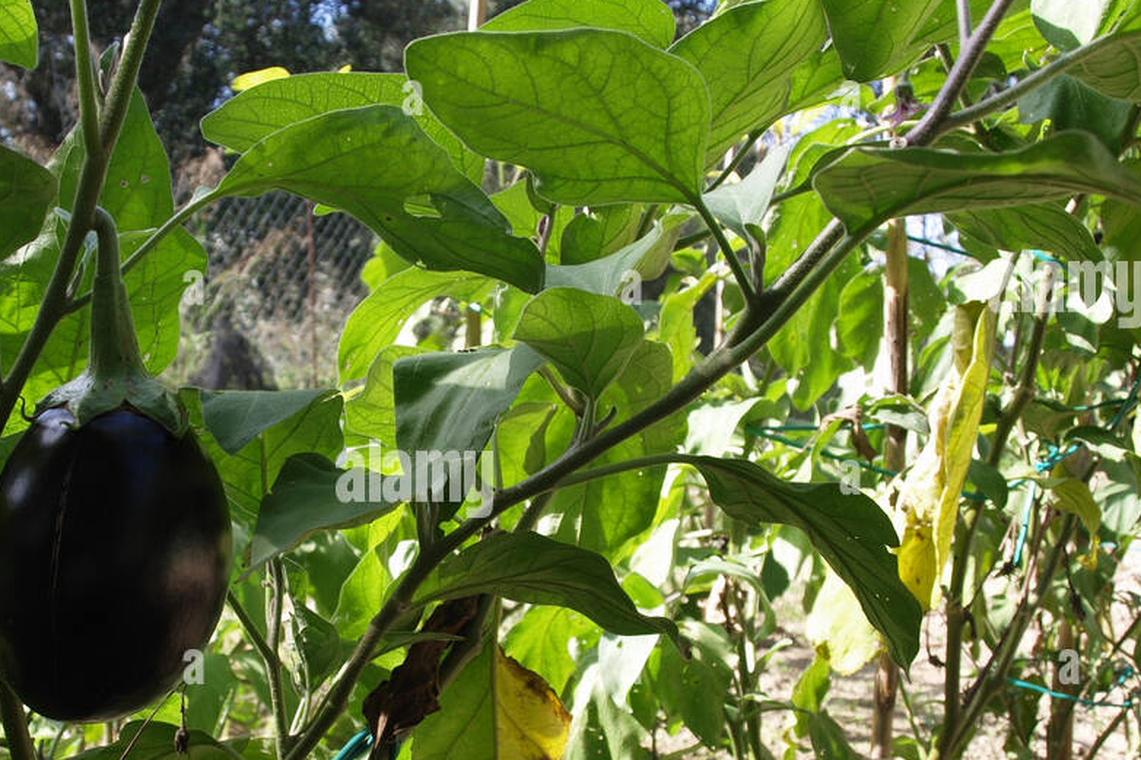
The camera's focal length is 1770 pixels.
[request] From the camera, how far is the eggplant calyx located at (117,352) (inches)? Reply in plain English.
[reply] The estimated depth of the eggplant calyx located at (117,352) from the camera is 25 in.
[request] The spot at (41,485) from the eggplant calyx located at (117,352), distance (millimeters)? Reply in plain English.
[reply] The spot at (41,485) and the eggplant calyx located at (117,352) are 58 mm apart.
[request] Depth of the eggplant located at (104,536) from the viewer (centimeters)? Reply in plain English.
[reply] The eggplant located at (104,536) has a depth from the camera of 62 cm.
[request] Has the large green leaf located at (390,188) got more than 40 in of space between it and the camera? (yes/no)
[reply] no
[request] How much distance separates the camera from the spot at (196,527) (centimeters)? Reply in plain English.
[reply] Measured from the camera, the spot at (196,527) is 64 cm away.
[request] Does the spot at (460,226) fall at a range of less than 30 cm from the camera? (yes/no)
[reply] no
